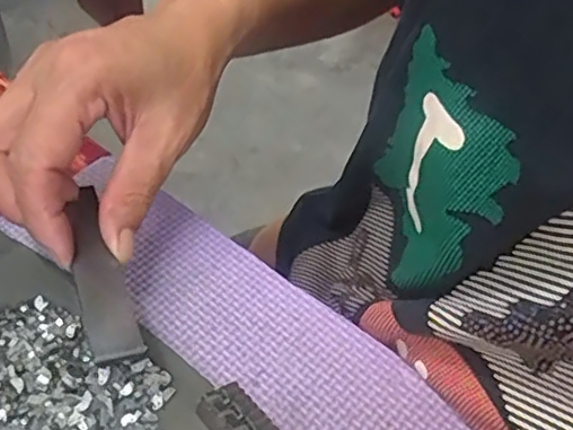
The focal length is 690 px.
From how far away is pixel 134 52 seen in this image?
26.7cm

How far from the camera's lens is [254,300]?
0.308 metres

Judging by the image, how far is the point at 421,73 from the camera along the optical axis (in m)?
0.264

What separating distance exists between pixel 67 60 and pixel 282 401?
15.7 centimetres

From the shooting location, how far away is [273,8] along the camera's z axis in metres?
0.339

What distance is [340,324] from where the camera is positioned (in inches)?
11.96

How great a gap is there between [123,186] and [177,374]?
0.079 m

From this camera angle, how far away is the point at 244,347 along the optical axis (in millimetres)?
292

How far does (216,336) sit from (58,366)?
67 millimetres

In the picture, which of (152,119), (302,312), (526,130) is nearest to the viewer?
(526,130)

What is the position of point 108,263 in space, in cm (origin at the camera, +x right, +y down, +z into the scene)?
(-7.1, 1.9, 26.9)

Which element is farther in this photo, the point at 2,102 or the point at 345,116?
the point at 345,116

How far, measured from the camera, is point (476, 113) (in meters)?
0.236

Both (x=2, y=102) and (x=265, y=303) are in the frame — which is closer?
(x=2, y=102)

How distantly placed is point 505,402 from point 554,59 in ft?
0.396

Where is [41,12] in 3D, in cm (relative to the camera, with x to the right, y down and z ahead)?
(-67.9, -55.9, 185.7)

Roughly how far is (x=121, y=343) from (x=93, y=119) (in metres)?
0.087

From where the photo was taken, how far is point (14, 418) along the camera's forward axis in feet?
0.804

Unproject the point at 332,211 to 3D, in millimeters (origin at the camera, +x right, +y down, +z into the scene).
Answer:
(24, -2, 375)

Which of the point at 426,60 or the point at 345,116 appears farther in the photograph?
the point at 345,116

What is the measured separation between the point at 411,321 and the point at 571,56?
0.115m

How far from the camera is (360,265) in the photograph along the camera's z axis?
340mm

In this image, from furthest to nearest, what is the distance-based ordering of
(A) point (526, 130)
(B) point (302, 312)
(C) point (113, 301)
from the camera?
(B) point (302, 312) → (C) point (113, 301) → (A) point (526, 130)
